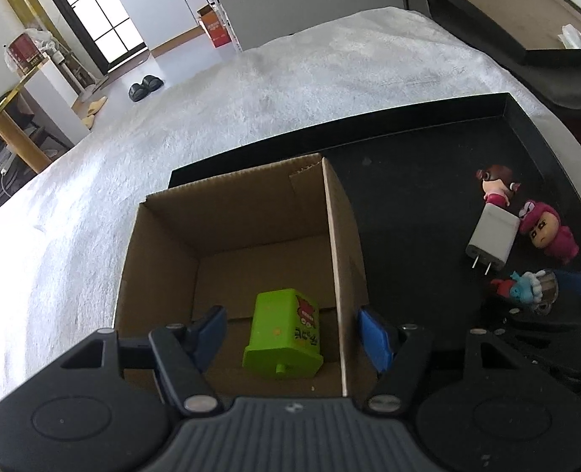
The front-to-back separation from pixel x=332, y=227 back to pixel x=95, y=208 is 0.266 meters.
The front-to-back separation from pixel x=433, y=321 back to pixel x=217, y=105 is 0.269 meters.
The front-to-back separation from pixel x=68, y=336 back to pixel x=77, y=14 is 1.526 meters.
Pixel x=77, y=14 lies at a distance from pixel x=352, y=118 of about 3.176 meters.
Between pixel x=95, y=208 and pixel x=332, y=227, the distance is 0.428 meters.
